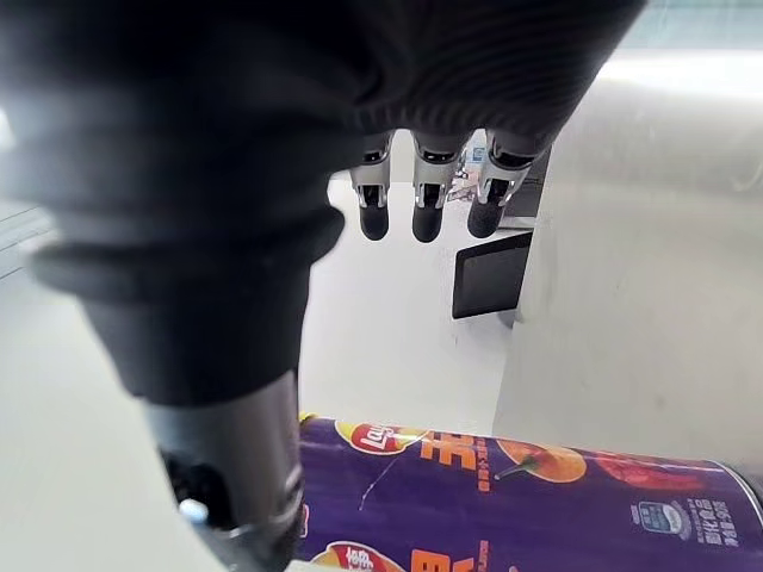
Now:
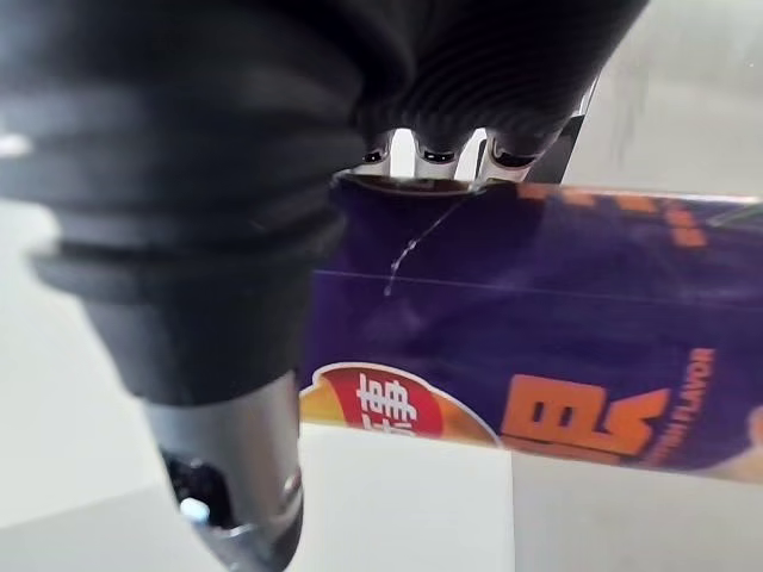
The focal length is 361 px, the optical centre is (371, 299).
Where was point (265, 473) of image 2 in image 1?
on the gripper
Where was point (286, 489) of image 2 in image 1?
on the gripper
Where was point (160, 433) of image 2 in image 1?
on the gripper
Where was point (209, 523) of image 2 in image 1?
on the gripper
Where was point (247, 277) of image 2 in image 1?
on the gripper
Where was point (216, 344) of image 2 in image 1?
on the gripper
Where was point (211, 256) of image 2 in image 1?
on the gripper
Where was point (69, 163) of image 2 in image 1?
on the gripper
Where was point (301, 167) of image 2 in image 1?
on the gripper
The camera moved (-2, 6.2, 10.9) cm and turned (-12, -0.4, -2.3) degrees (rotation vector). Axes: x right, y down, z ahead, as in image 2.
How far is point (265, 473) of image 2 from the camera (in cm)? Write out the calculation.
Same point in image 1: it moves with the camera, so can't triangulate
Estimated depth ~ 6.8 cm
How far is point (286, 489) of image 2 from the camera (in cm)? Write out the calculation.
Same point in image 1: it moves with the camera, so can't triangulate
Estimated depth ~ 7.3 cm
